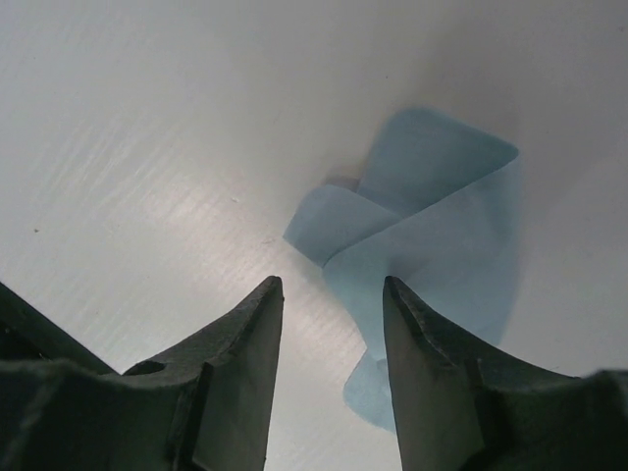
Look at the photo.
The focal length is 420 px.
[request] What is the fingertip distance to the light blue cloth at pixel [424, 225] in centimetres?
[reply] Roughly 4.2 centimetres.
